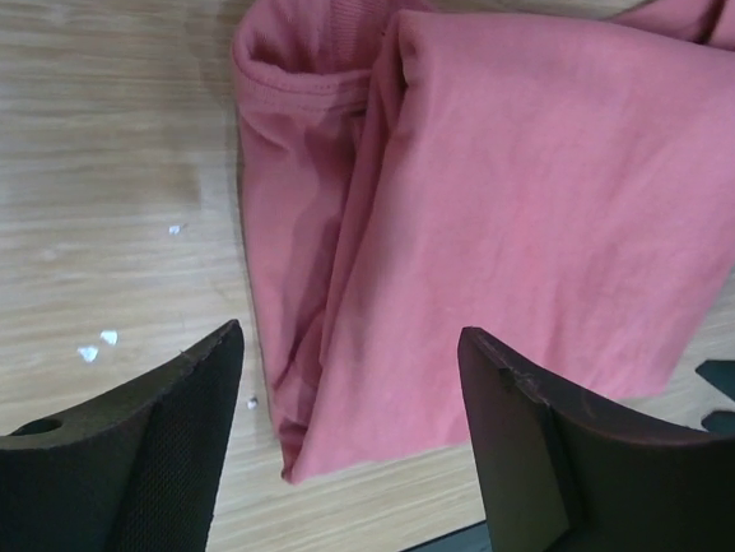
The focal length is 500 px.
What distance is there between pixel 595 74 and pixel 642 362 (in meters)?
0.180

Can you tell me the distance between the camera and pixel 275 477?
280 mm

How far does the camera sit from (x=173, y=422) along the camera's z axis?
3.56 inches

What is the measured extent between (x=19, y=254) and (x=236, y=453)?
0.145 meters

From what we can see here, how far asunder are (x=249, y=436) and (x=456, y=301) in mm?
127

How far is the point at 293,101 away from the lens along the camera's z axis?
0.493ft

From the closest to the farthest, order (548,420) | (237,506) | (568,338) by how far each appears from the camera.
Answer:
1. (548,420)
2. (568,338)
3. (237,506)

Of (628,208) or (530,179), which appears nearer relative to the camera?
(530,179)

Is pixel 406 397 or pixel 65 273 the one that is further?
pixel 406 397

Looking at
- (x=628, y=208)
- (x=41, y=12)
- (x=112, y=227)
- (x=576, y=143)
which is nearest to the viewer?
(x=41, y=12)

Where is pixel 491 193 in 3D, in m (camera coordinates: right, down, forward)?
(0.046, -0.031, 0.185)

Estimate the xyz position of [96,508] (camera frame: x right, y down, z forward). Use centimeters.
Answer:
(-3.5, 3.0, 6.4)

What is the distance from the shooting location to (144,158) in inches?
6.20

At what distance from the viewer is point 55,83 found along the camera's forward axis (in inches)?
5.38

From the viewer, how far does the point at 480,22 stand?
0.500 feet

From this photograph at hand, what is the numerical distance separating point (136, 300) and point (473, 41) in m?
0.147

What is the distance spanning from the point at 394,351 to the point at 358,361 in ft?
0.050

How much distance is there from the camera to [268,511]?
297 mm

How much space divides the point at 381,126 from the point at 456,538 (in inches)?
15.47

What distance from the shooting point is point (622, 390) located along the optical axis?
29.6 cm

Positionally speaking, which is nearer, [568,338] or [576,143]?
[576,143]

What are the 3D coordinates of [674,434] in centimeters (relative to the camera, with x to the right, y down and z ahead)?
(4.1, 2.1, 6.6)

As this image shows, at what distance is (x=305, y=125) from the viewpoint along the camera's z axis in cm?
15.8
